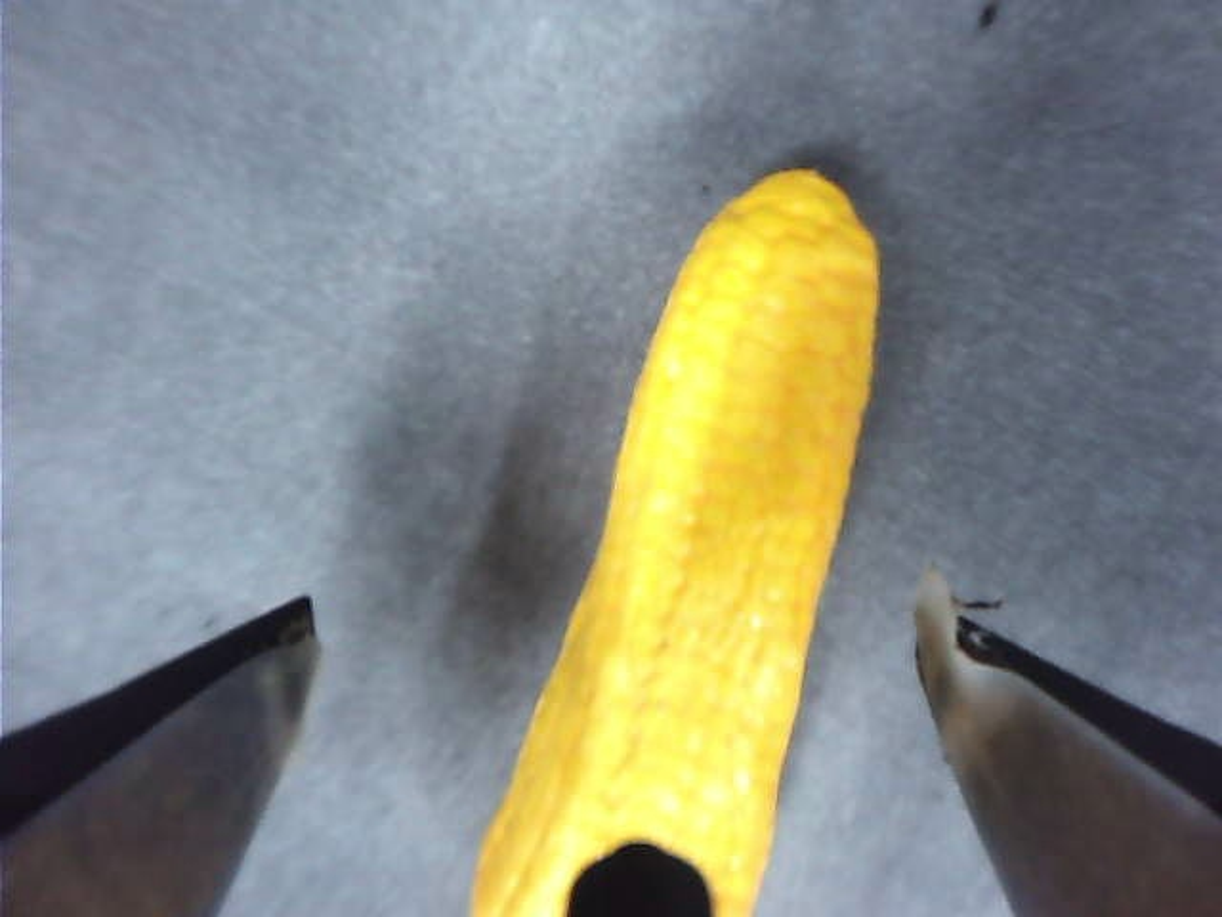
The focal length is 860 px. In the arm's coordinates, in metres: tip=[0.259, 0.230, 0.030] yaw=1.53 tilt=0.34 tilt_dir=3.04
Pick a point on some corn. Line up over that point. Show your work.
Corn: pixel (745, 476)
Spot straight below the gripper: (625, 621)
Gap right in the picture ≈ 0.016 m
Gap up in the picture ≈ 0.024 m
Picture right, in the arm's axes = (cos(yaw), sin(yaw)) = (cos(1.53), sin(1.53)) = (0.041, 0.999)
Picture up, in the arm's axes = (-sin(yaw), cos(yaw)) = (-0.999, 0.041)
Move = gap right × picture right + gap up × picture up = 0.016 × (0.041, 0.999) + 0.024 × (-0.999, 0.041) = (-0.023, 0.017) m
Goal = tip + move = (0.259, 0.230) + (-0.023, 0.017) = (0.236, 0.247) m
Distance to move = √((-0.023)² + 0.017²) = 0.029 m
Lined up before the move (within 0.02 m)? 0.029 ≥ 0.02, so no
